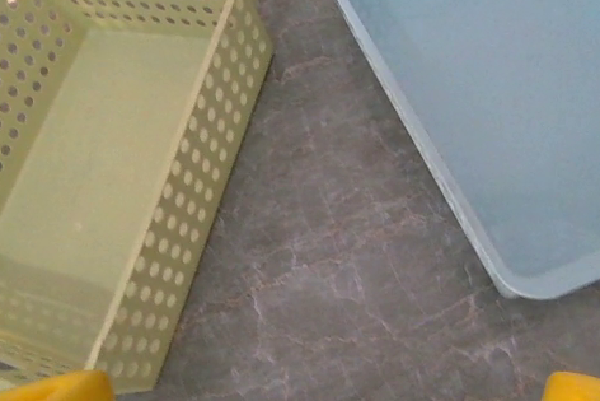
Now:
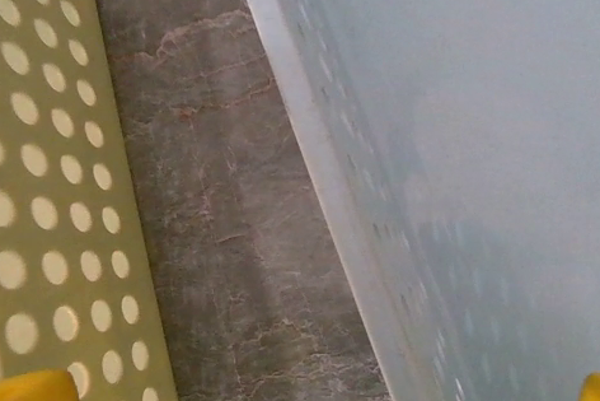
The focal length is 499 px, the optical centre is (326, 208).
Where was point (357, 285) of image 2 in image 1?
[391, 91]
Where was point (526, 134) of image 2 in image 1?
[463, 89]
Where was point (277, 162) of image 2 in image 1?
[346, 118]
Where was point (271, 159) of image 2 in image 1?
[342, 117]
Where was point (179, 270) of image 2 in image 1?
[298, 174]
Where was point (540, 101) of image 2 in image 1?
[468, 75]
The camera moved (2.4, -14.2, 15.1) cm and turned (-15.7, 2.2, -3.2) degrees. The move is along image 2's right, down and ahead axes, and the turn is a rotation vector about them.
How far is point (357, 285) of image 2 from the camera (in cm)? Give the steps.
Same point in image 1: (391, 91)
Lens distortion: small
With the camera's turn undone = (391, 91) rotated by (15.7, -2.2, 3.2) degrees = (389, -62)
Parallax in y = -62 - 285 = -347 px
Pixels from centre = -62 - 208 = -270 px
Depth = (focal length · move down - pixels from centre · move ahead) / parallax = (499 · (-14.2) - (-270) · 15.1) / (-347) = (-7085.8 - (-4077)) / (-347) = -3008.8 / (-347) = 8.7 cm
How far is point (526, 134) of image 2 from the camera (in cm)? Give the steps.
Same point in image 1: (463, 89)
Lens distortion: small
With the camera's turn undone = (463, 89) rotated by (15.7, -2.2, 3.2) degrees = (467, -59)
Parallax in y = -59 - 134 = -193 px
Pixels from centre = -59 - 208 = -267 px
Depth = (focal length · move down - pixels from centre · move ahead) / parallax = (499 · (-14.2) - (-267) · 15.1) / (-193) = (-7085.8 - (-4031.7)) / (-193) = -3054.1 / (-193) = 15.8 cm
